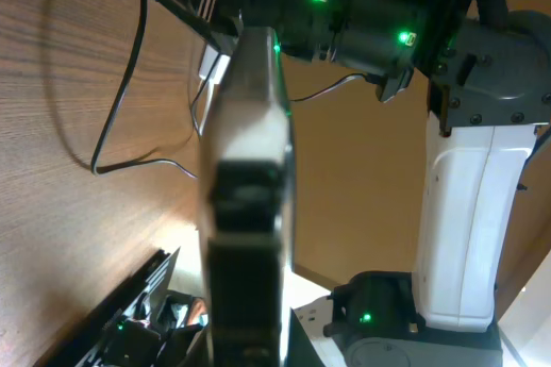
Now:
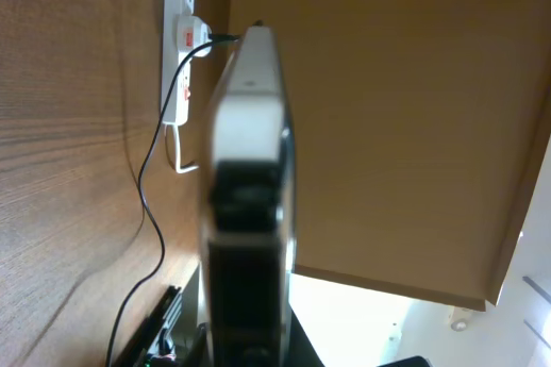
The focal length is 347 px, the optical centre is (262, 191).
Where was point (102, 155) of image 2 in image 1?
[131, 93]
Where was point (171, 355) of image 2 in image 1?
[145, 322]
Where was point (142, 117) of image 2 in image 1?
[181, 64]
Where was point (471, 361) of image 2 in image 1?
out of view
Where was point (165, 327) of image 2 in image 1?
[146, 290]
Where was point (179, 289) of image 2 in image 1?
[167, 255]
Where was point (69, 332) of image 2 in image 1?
[49, 276]
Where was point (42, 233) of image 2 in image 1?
[46, 161]
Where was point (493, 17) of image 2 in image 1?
out of view
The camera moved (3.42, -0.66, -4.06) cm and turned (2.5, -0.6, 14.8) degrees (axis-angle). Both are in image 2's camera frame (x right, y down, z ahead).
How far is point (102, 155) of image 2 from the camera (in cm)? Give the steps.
Match in image 1: (131, 93)
Lens distortion: small
With the camera's turn undone = (131, 93) rotated by (-2.5, 0.6, -14.8) degrees = (118, 145)
Shift in x = 118 - 102 = 16 px
Pixels from centre = 118 - 262 = -144 px
Depth = (focal length * move right - pixels from centre * move ahead) / shift = (347 * 3.42 - (-144) * (-4.06)) / 16 = (1186.74 - 584.64) / 16 = 602.1 / 16 = 37.6 cm
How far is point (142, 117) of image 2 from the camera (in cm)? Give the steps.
Match in image 1: (181, 64)
Lens distortion: small
With the camera's turn undone = (181, 64) rotated by (-2.5, 0.6, -14.8) degrees = (159, 105)
Shift in x = 159 - 142 = 17 px
Pixels from centre = 159 - 262 = -103 px
Depth = (focal length * move right - pixels from centre * move ahead) / shift = (347 * 3.42 - (-103) * (-4.06)) / 17 = (1186.74 - 418.18) / 17 = 768.56 / 17 = 45.2 cm
